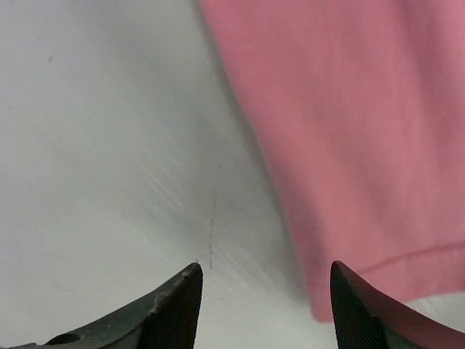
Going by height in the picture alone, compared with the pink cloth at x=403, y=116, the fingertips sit lower.
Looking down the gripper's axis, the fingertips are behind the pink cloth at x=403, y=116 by 5 centimetres.
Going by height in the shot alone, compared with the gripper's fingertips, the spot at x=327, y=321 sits lower.
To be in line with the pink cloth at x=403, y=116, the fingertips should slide 6 centimetres to the right.
